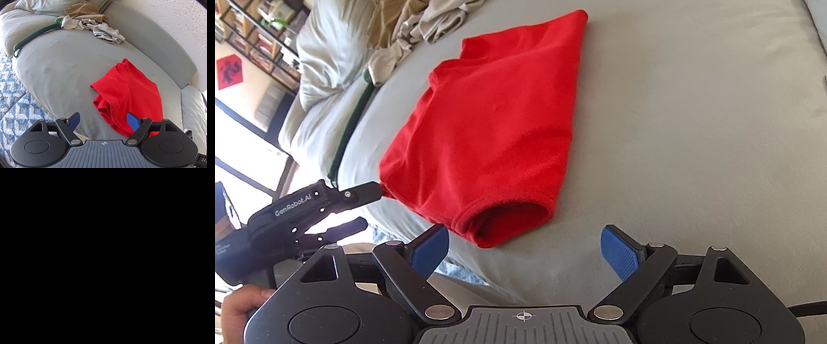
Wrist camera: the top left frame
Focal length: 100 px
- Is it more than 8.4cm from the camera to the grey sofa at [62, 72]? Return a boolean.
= True
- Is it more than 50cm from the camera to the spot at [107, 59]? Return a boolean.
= False
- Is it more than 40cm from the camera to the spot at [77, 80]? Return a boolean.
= False
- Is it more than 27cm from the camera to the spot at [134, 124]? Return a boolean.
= False
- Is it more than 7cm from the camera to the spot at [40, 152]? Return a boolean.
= False
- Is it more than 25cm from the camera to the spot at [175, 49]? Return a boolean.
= True
